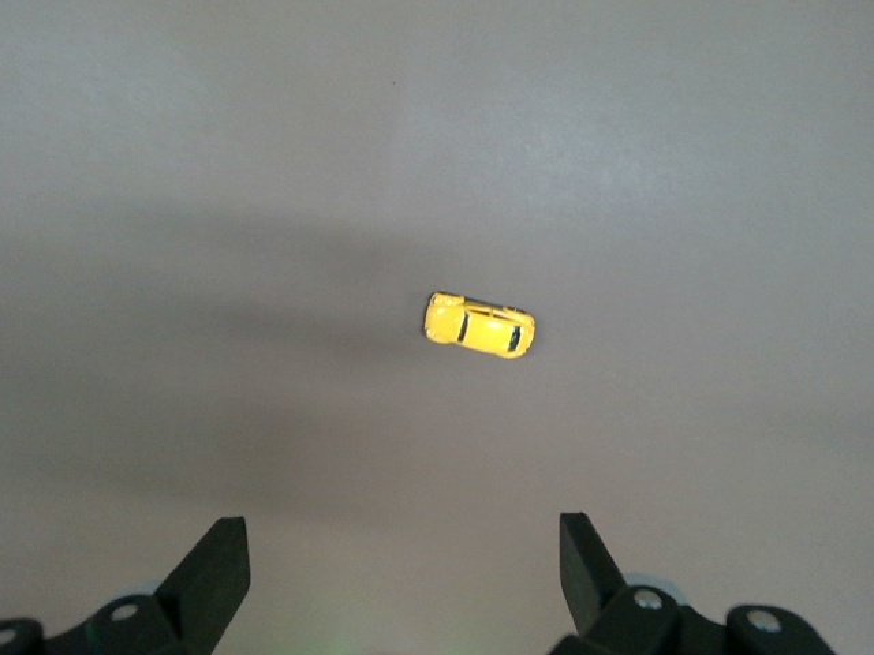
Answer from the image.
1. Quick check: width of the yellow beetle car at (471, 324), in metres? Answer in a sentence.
For the yellow beetle car at (471, 324), the width is 0.045 m.
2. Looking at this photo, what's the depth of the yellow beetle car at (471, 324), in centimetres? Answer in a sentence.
In camera coordinates, the yellow beetle car at (471, 324) has a depth of 48.6 cm.
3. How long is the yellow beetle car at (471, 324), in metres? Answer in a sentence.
The longest side of the yellow beetle car at (471, 324) is approximately 0.103 m.
